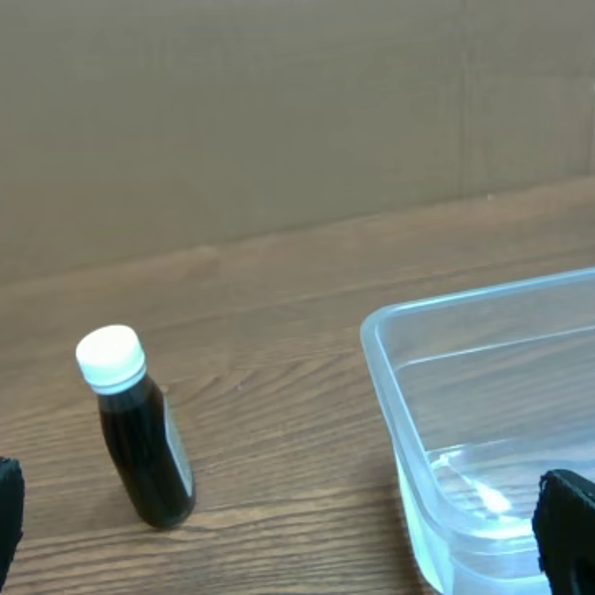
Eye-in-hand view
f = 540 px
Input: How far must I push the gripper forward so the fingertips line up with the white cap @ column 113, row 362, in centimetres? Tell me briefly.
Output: Looks like 14.0 cm.
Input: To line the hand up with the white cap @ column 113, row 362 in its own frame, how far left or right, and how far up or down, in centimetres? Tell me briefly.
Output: Move 7.7 cm left and 6.4 cm down.
